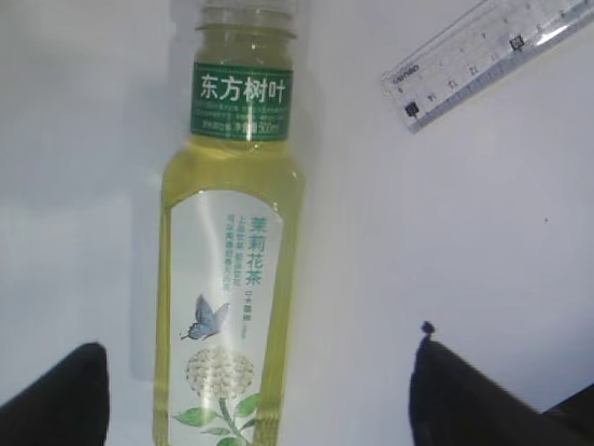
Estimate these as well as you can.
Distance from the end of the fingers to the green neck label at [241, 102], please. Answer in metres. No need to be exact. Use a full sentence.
The gap from the gripper tips to the green neck label at [241, 102] is around 0.12 m.
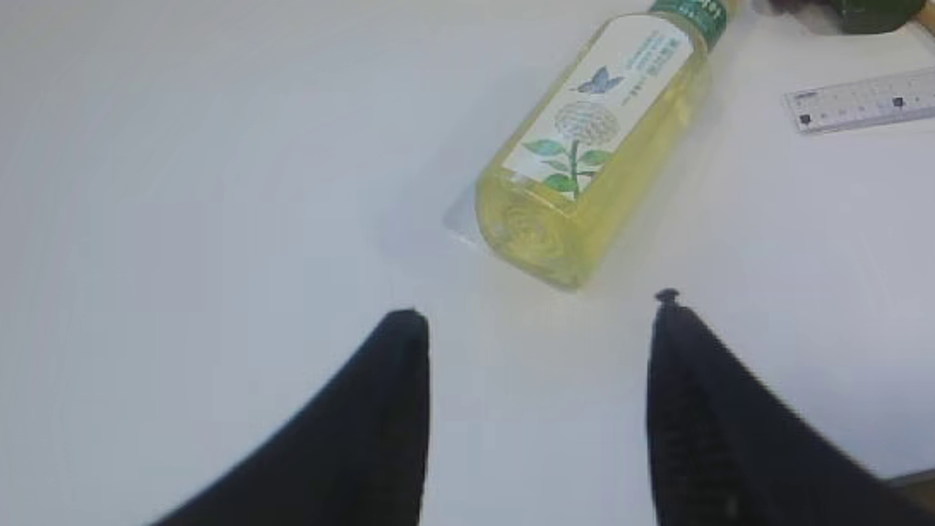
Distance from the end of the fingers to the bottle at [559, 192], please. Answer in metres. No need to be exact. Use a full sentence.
The gap from the gripper tips to the bottle at [559, 192] is around 0.23 m.
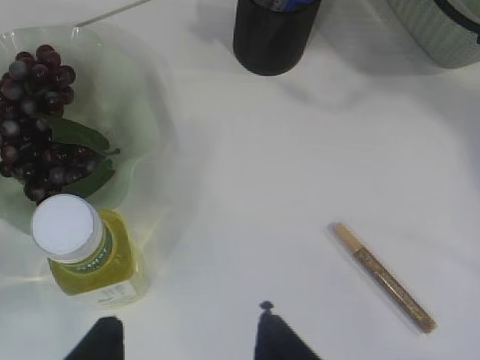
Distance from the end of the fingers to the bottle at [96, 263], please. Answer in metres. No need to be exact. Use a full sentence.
The gap from the gripper tips to the bottle at [96, 263] is around 0.22 m.
